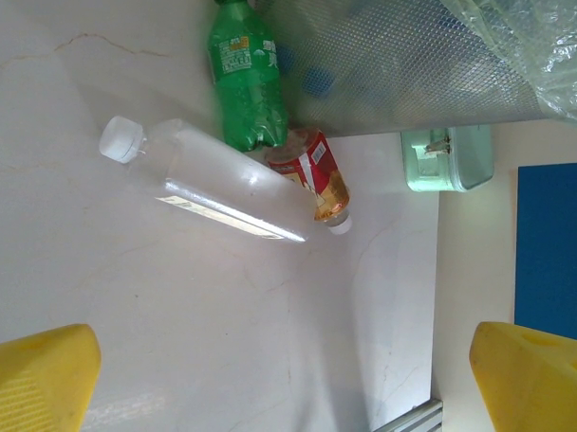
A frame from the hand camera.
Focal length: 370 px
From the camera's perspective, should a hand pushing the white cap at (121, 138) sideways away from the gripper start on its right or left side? right
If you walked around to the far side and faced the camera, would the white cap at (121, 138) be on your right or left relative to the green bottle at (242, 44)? right
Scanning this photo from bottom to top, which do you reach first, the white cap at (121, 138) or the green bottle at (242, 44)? the white cap
